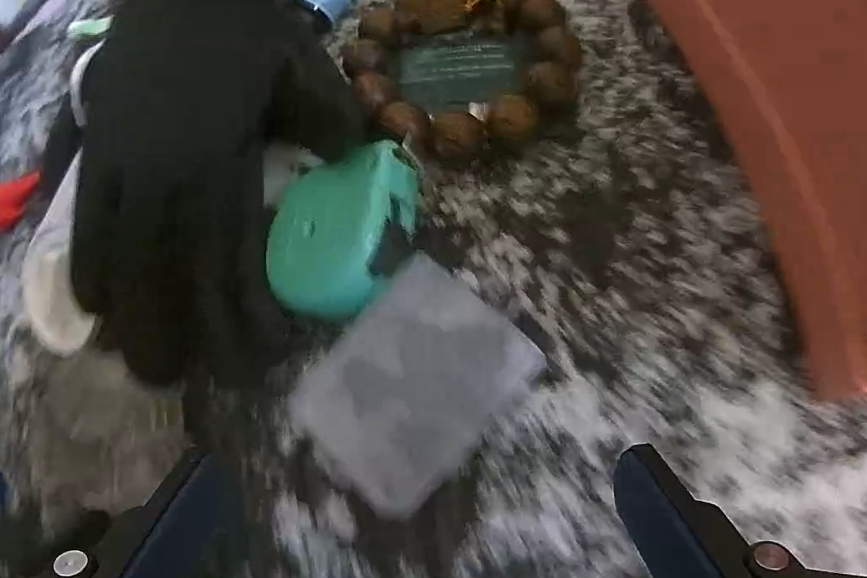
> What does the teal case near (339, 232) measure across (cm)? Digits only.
7.6
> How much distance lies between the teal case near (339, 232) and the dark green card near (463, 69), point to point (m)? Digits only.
0.092
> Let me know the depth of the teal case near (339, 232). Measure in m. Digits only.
0.217
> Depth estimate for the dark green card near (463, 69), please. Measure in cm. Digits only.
24.2
